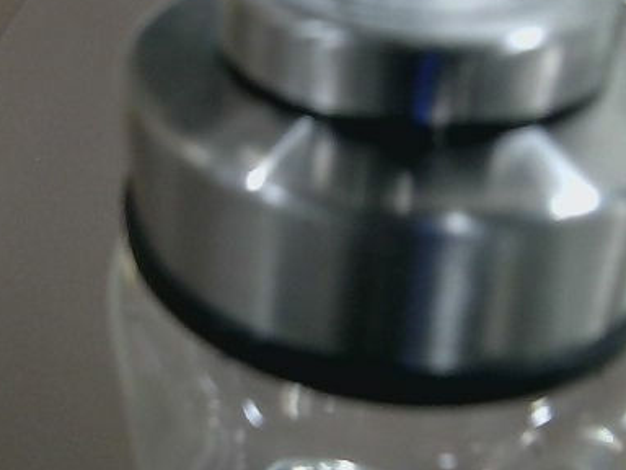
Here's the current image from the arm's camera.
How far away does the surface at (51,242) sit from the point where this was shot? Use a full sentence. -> As far as I can tell, the surface at (51,242) is 38.6 cm from the camera.
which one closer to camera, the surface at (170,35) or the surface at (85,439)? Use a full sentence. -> Of the surface at (170,35) and the surface at (85,439), the lower depth value goes to the surface at (85,439).
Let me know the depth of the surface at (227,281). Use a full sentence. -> Along the camera's viewing axis, the surface at (227,281) is 34.2 cm out.
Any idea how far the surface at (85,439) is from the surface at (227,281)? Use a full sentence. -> The distance separating the surface at (85,439) and the surface at (227,281) is roughly 10.8 cm.
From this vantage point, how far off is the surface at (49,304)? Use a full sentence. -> The camera sees the surface at (49,304) at a depth of 37.6 cm.
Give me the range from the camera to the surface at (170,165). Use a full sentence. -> Along the camera's viewing axis, the surface at (170,165) is 35.5 cm out.
